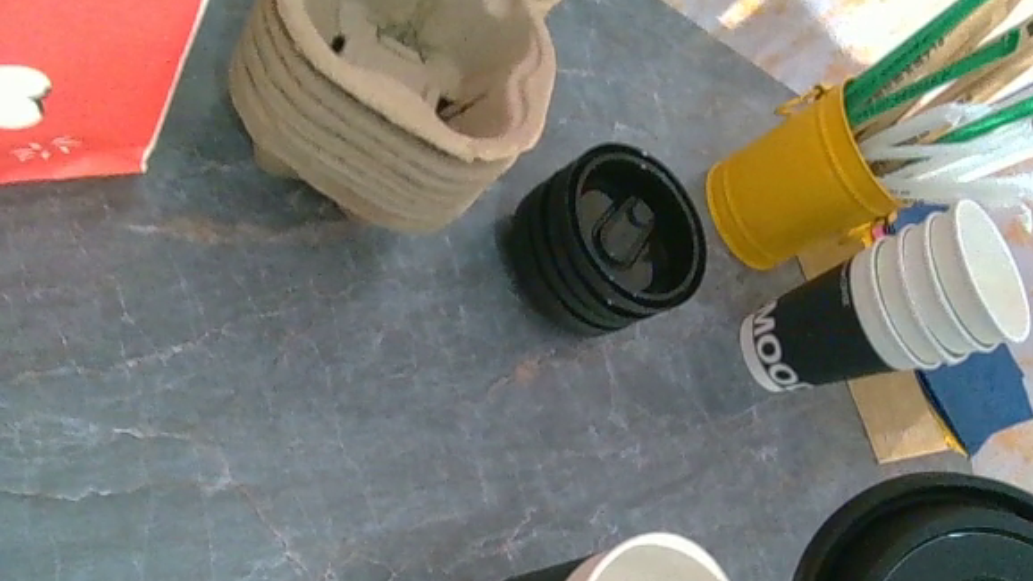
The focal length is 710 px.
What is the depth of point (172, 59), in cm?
21.5
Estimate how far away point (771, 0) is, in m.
0.616
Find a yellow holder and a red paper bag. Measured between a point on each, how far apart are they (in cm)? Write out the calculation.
Yellow holder: at (799, 188), depth ≈ 47.3 cm
Red paper bag: at (97, 15), depth ≈ 18.7 cm
Difference across the image ≈ 28.7 cm
Depth difference = 47.3 − 18.7 = 28.6 cm
Total distance = √(difference across the image² + depth difference²) = √(28.7² + 28.6²) = 40.5 cm
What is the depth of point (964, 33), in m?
0.431
